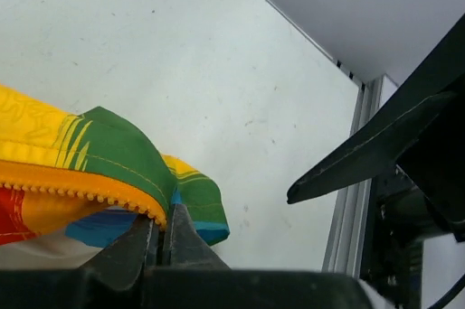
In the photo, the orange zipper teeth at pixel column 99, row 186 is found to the left of the gripper.
